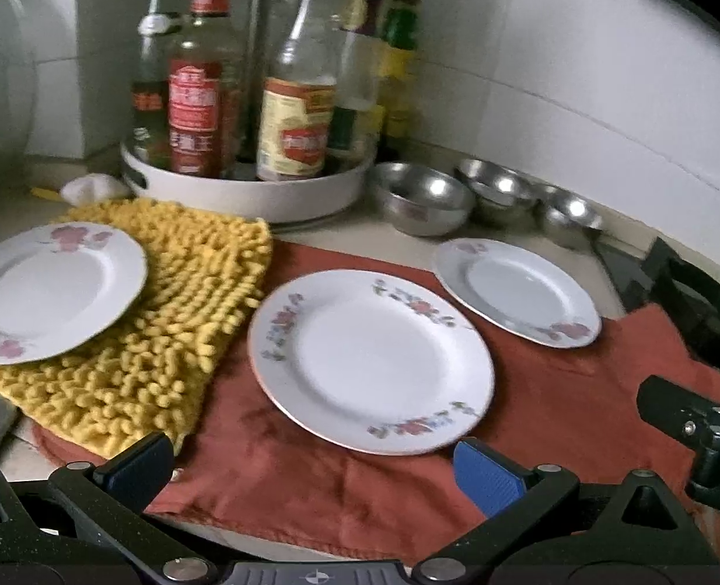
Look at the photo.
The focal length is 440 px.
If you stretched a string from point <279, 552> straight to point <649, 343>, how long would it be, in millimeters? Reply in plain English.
That's roughly 392 mm.
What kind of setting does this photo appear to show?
It appears to show a kitchen counter.
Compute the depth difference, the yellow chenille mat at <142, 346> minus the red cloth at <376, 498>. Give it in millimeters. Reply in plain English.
The yellow chenille mat at <142, 346> sits 37 mm further back.
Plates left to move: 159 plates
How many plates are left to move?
There are 159 plates left to move.
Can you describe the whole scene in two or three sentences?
Three white plates with floral decorations lie on a red cloth and a shaggy yellow mat. Behind them are a round white tray of bottles and three shiny metal bowls, set against a pale tiled wall. Black gripper parts with blue pads reach in from the bottom of the view.
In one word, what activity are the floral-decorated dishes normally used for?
Eating
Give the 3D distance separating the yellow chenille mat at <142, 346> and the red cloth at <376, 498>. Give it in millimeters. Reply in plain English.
I get 175 mm.
